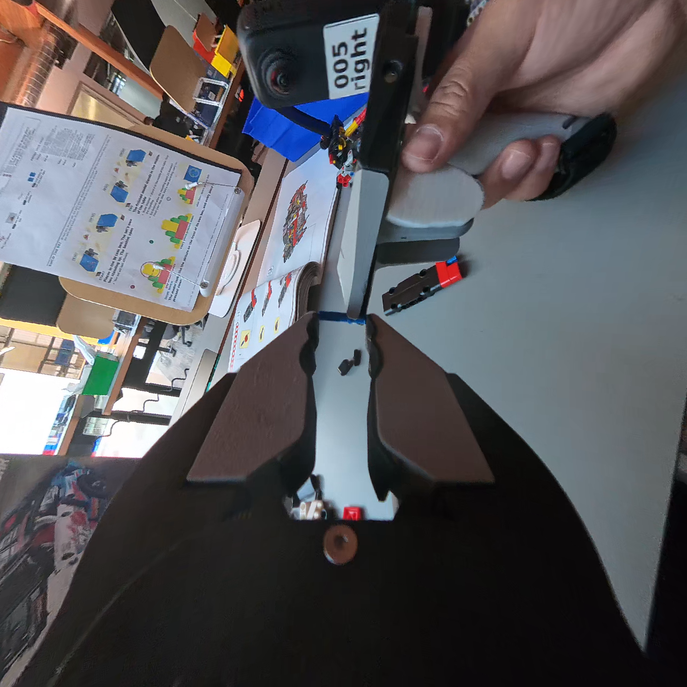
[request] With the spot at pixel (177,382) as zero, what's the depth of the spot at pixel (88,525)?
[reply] -2.440 m
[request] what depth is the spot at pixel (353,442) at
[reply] 0.251 m
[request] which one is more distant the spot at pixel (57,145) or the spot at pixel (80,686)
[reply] the spot at pixel (57,145)
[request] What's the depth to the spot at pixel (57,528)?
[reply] 0.449 m
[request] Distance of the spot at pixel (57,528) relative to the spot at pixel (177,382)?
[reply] 2.758 m
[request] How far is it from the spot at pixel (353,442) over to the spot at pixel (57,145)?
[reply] 0.722 m
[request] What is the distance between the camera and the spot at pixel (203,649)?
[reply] 0.039 m
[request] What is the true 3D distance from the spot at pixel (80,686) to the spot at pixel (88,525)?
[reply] 0.636 m
